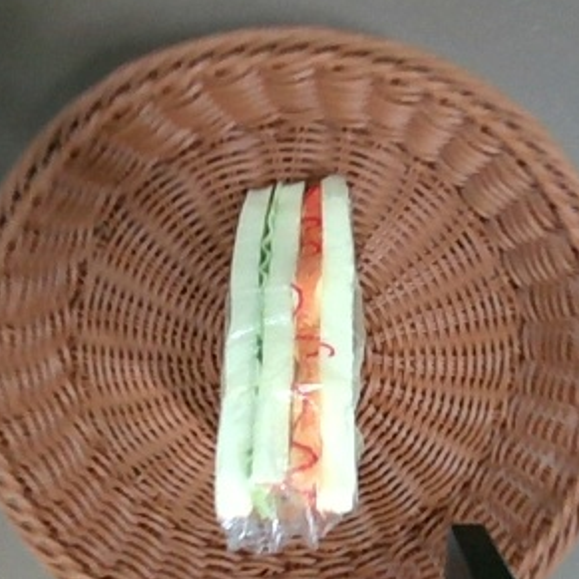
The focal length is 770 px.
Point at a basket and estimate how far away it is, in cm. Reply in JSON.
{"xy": [58, 396], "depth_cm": 37.5}
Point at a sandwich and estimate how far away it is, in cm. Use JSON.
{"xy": [287, 377], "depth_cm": 28.3}
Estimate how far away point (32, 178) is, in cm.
32.2
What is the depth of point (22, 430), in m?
0.358
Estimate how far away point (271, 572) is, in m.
0.388
